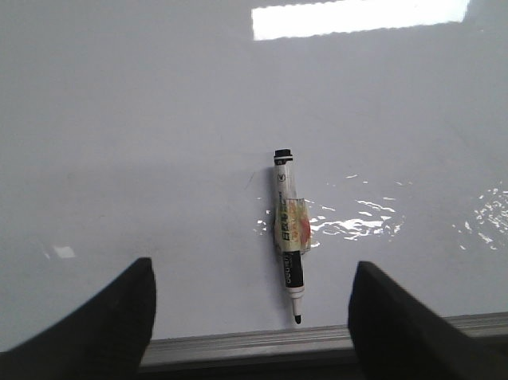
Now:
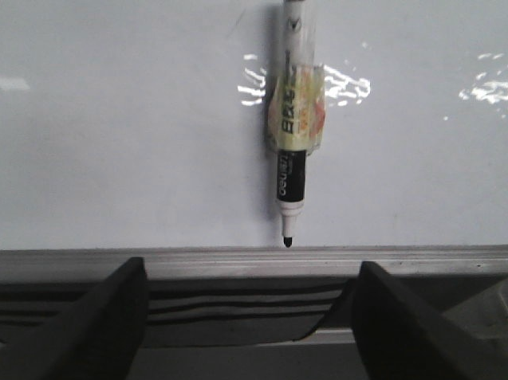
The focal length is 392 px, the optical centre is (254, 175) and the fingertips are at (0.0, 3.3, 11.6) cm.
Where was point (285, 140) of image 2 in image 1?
[285, 245]
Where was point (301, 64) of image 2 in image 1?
[288, 198]
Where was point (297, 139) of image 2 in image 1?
[292, 243]
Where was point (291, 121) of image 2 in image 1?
[287, 232]
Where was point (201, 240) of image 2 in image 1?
[238, 327]
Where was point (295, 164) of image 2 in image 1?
[294, 260]
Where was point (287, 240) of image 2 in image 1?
[297, 317]
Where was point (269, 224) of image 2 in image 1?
[285, 311]
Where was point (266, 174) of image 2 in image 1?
[278, 273]
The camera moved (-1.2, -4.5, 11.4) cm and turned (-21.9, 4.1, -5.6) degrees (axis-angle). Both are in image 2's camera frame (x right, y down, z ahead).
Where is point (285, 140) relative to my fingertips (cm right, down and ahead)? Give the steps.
Match in image 1: (285, 245)
Lens distortion: small
With the camera's turn undone = (285, 245) rotated by (21.9, -4.1, 5.6) degrees = (257, 95)
Disparity in y = 95 − 140 = -45 px
Pixels from centre = 95 − 175 = -80 px
Depth = (focal length × move down − pixels from centre × move ahead) / disparity = (392 × (-4.5) − (-80) × 11.4) / (-45) = (-1764 − (-912)) / (-45) = -852 / (-45) = 18.9 cm
Right of the camera = (x − centre x) × depth / focal length = (285 − 254) × 18.9 / 392 = 1.5 cm
Down from the camera = (y − centre y) × depth / focal length = (140 − 175) × 18.9 / 392 = -1.7 cm
From the fingertips = (right, down, depth) − fingertips = (1.5, -1.7, 18.9) − (0.0, 3.3, 11.6) = (1.5, -5.0, 7.3) cm
Is that point where the fingertips would close? no
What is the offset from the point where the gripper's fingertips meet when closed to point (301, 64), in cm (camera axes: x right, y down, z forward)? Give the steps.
Match in image 1: (288, 198)
Lens distortion: small
With the camera's turn undone = (288, 198) rotated by (21.9, -4.1, 5.6) degrees = (266, 46)
Disparity in x = 266 − 301 = -35 px
Pixels from centre = 266 − 254 = 12 px
Depth = (focal length × move right − pixels from centre × move ahead) / disparity = (392 × (-1.2) − 12 × 11.4) / (-35) = (-470.4 − 136.8) / (-35) = -607.2 / (-35) = 17.3 cm
Right of the camera = (x − centre x) × depth / focal length = (301 − 254) × 17.3 / 392 = 2.1 cm
Down from the camera = (y − centre y) × depth / focal length = (64 − 175) × 17.3 / 392 = -4.9 cm
From the fingertips = (right, down, depth) − fingertips = (2.1, -4.9, 17.3) − (0.0, 3.3, 11.6) = (2.1, -8.2, 5.7) cm
Is that point where the fingertips would close? no
